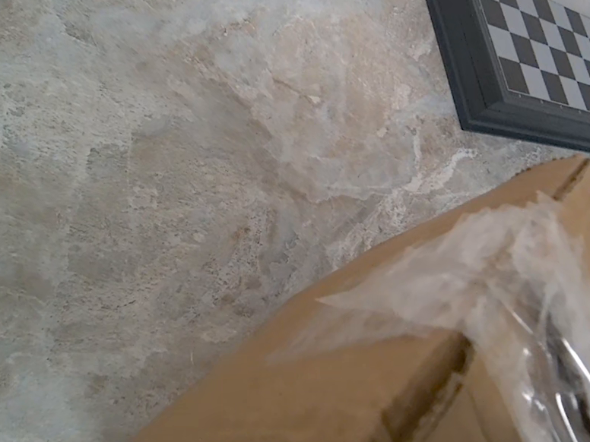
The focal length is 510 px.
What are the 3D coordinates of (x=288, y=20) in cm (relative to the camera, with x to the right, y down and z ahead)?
(-0.5, -12.3, 33.0)

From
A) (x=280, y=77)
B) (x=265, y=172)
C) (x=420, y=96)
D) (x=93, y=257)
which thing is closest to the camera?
(x=93, y=257)

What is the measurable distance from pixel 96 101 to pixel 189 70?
2.17 inches

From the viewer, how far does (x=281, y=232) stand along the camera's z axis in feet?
0.900

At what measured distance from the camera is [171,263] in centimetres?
23.6

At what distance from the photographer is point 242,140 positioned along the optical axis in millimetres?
280

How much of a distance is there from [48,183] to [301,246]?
0.128 metres

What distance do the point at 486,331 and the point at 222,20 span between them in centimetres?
25.5

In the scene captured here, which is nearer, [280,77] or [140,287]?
[140,287]

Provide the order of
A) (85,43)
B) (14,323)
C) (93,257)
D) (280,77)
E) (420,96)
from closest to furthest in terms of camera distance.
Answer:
1. (14,323)
2. (93,257)
3. (85,43)
4. (280,77)
5. (420,96)

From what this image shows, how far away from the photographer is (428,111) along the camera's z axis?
37.8cm

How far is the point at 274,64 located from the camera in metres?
0.311

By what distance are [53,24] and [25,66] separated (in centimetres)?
2.7

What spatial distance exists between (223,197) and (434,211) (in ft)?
0.509

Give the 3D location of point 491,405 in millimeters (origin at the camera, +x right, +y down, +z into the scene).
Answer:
(34, 30, 89)

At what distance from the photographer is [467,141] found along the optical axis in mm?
392

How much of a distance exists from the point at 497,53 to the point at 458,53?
0.104ft

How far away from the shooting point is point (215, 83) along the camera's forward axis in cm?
28.2

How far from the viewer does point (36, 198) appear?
21.4 cm

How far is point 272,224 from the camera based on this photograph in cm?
27.3

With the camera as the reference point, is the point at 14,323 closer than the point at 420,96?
Yes

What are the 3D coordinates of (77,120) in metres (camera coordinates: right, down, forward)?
(-0.101, -0.043, 0.234)

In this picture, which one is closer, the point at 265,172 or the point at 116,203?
the point at 116,203
